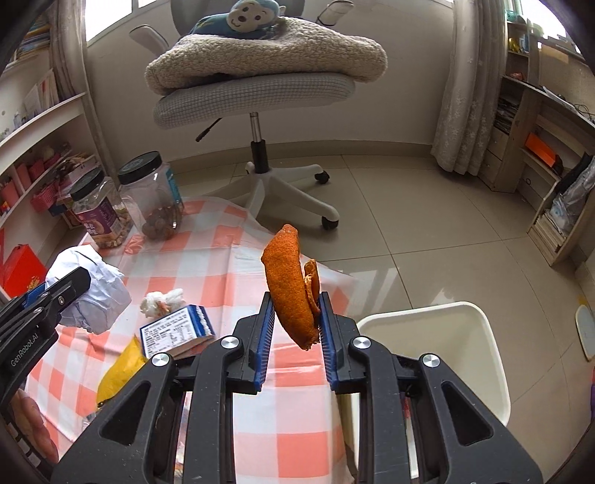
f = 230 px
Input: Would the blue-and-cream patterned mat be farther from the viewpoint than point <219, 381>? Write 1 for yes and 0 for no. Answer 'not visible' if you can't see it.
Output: not visible
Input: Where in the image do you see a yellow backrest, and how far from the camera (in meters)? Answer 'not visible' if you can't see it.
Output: not visible
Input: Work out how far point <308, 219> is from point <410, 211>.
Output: 0.422 metres.
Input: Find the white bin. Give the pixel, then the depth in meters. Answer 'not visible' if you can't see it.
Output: <446, 328>, 0.285 metres
